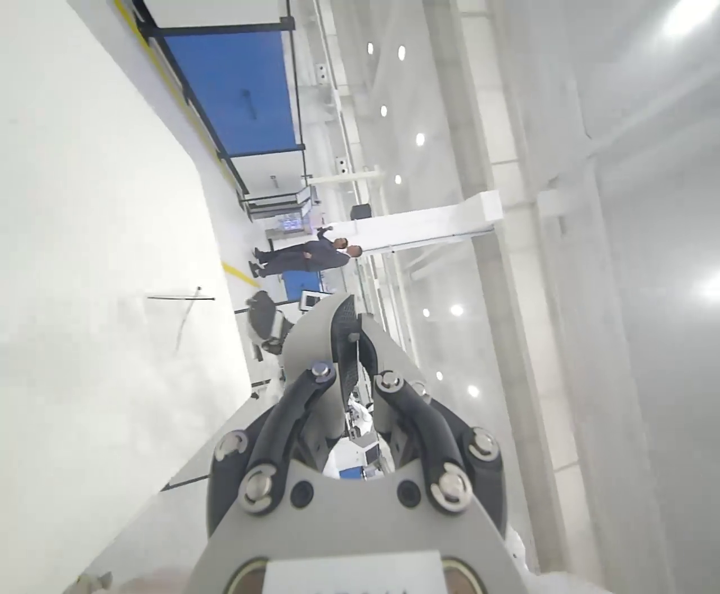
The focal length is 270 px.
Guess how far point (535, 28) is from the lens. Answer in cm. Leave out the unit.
224
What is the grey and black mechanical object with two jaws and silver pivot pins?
It is a robotic gripper.
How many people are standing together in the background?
Two people are standing together in the background.
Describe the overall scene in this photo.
A robotic gripper is in the foreground of a large, bright indoor space that appears turned on its side. A broad white surface fills the left, with people, a chair and blue panels beyond it. The high ceiling with its lights and beams takes up the right side.
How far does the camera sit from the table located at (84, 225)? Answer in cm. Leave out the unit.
26
